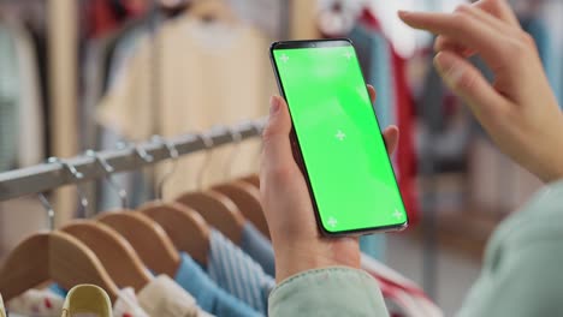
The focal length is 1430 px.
What's the distance from my viewpoint to the smartphone located at (337, 137), in metres? Return JSON.

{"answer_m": 1.076}

What's nearer the camera in this picture, the spot at (270, 139) or the spot at (165, 249)? Return JSON.

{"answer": "spot at (270, 139)"}

Range to the spot at (366, 150), in metres? Return JSON.

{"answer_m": 1.084}

Determine the distance from the spot at (165, 249) to the smartphone located at (337, 137). (Unit: metres) Return JSON.

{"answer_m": 0.215}

How far from the camera would you say the spot at (17, 189) is, in metres? Return JSON.

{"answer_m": 1.096}

What distance is there between the spot at (270, 139) and the spot at (17, 189), in metres? Return JSON.

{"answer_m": 0.227}

